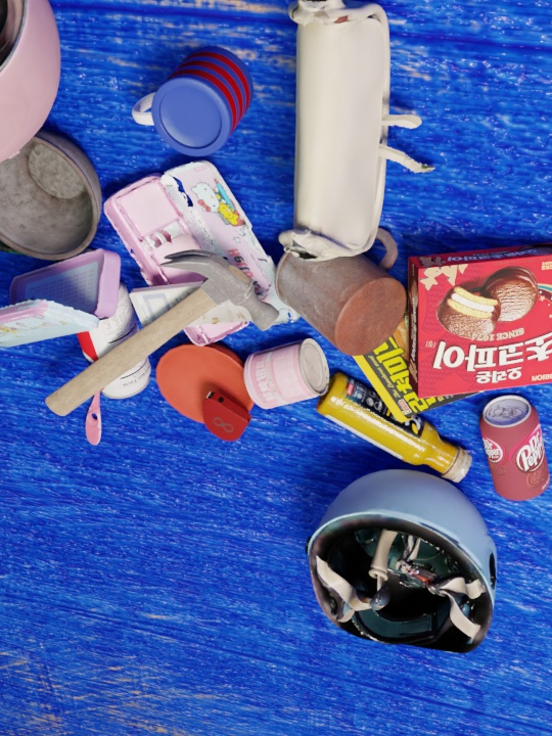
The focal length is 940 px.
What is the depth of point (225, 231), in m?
0.96
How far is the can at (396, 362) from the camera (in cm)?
98.6
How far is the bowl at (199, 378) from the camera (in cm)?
111.4
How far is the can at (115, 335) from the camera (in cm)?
109.1
